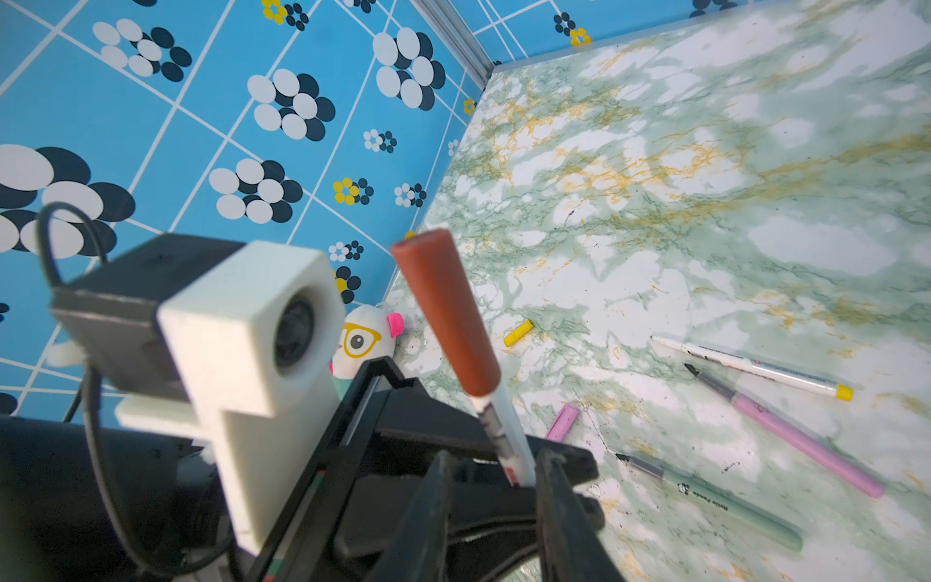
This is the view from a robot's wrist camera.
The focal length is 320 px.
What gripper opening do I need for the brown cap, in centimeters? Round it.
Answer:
1 centimeter wide.
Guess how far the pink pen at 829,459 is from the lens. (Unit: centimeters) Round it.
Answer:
Roughly 21 centimeters from the viewpoint.
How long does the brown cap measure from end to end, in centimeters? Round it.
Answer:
around 4 centimeters
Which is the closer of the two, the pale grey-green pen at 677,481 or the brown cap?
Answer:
The brown cap, I think.
